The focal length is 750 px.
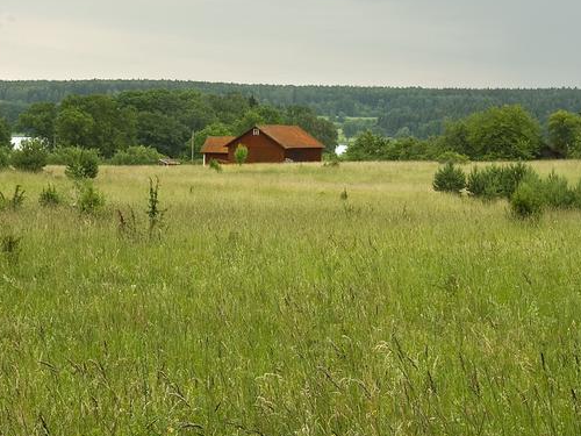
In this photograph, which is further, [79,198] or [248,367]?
[79,198]

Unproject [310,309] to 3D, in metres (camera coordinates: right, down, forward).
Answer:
(0.18, 0.78, 6.39)

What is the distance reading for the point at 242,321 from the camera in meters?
6.31

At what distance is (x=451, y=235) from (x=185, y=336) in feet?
23.4

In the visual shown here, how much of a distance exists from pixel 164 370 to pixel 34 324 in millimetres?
2031

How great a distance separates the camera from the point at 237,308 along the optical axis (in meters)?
6.71

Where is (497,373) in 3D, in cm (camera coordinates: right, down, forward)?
(127, 96, 446)

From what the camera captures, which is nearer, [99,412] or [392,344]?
[99,412]

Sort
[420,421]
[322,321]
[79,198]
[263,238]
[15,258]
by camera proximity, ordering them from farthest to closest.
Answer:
[79,198]
[263,238]
[15,258]
[322,321]
[420,421]

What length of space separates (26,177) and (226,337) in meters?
25.7

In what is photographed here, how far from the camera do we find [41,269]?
9.10 m

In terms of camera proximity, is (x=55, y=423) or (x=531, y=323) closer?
(x=55, y=423)

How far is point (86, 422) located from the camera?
4103mm

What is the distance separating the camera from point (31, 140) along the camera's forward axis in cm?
3490

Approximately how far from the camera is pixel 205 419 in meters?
4.11

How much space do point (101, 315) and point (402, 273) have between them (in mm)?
3372

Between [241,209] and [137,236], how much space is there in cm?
666

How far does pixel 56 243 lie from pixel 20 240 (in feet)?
2.08

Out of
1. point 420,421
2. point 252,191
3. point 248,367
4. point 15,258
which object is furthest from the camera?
point 252,191

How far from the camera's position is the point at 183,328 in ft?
20.2

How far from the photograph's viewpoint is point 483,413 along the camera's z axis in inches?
147

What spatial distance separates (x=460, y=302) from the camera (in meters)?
6.82

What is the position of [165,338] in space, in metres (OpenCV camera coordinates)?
(-0.93, 0.92, 5.82)
